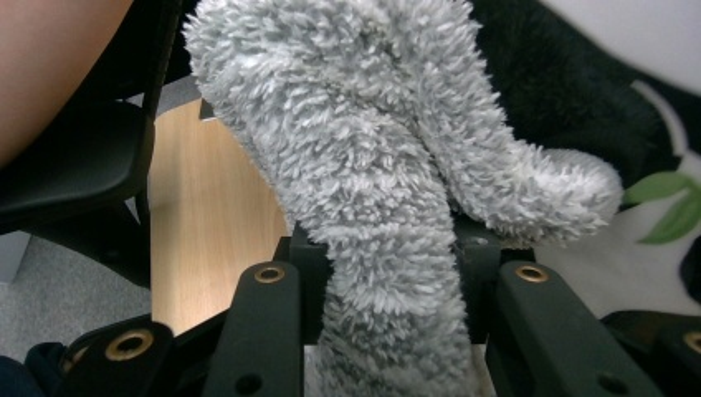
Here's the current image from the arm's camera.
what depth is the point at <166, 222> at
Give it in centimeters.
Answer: About 34.1 centimeters.
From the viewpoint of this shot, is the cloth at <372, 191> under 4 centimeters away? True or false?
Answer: False.
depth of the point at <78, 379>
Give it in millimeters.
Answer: About 50 millimeters.
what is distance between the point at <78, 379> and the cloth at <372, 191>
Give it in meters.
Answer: About 0.058 meters.
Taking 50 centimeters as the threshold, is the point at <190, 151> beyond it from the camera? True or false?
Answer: False.
